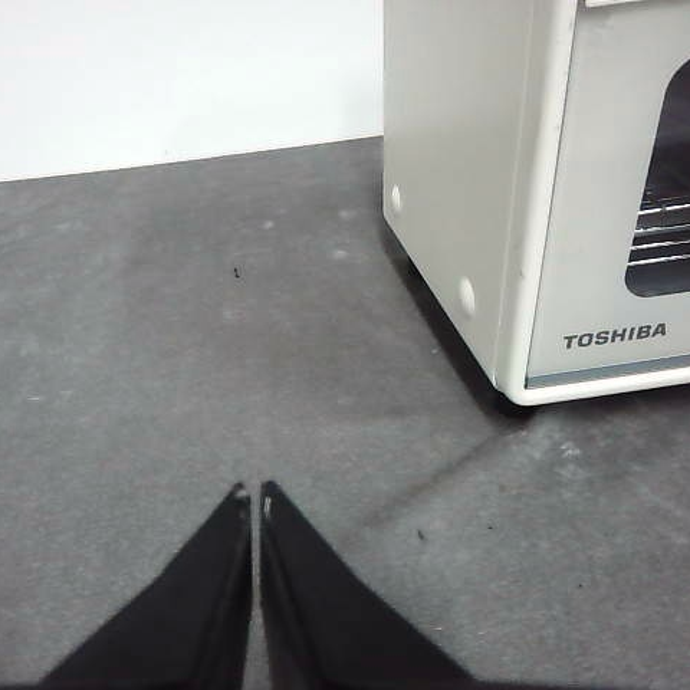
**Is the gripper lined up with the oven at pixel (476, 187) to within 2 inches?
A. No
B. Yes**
A. No

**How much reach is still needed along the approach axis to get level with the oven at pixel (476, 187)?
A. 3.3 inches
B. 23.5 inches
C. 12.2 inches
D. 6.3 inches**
D. 6.3 inches

